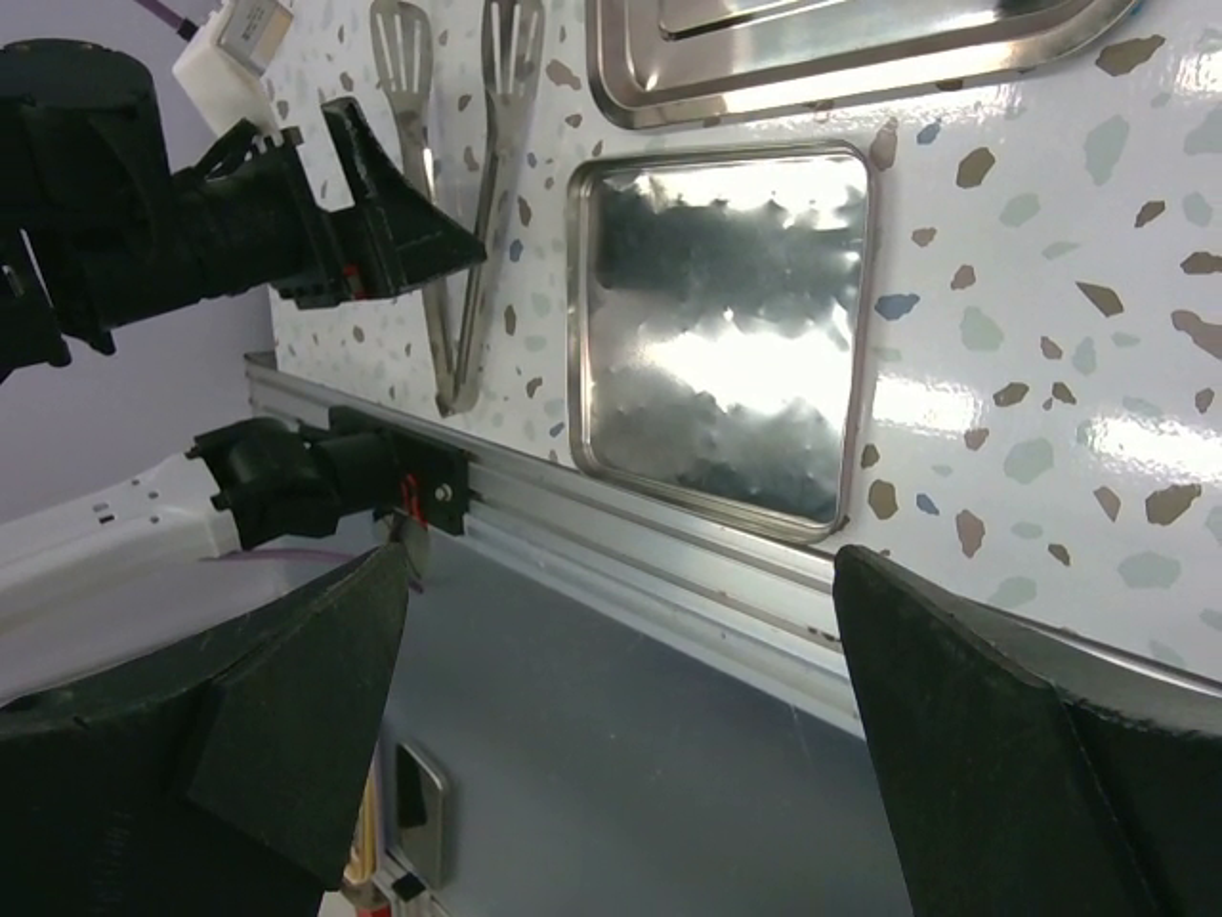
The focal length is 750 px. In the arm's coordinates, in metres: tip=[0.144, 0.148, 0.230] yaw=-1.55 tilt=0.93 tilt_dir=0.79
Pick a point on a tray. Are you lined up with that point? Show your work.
Tray: at (718, 262)
Going straight down, the gripper lands at: (996, 408)
Offset right in the picture ~ -0.141 m
Offset up in the picture ~ 0.058 m
Picture right, in the arm's axes = (cos(yaw), sin(yaw)) = (cos(-1.55), sin(-1.55)) = (0.021, -1.000)
Picture up, in the arm's axes = (-sin(yaw), cos(yaw)) = (1.000, 0.021)
Move = offset right * picture right + offset up * picture up = -0.141 * (0.021, -1.000) + 0.058 * (1.000, 0.021) = (0.055, 0.142) m
Target = tip + move = (0.144, 0.148) + (0.055, 0.142) = (0.199, 0.290) m
Length of the move = sqrt(0.055**2 + 0.142**2) = 0.152 m
Lined up (within 0.02 m)? 0.152 >= 0.02, so no
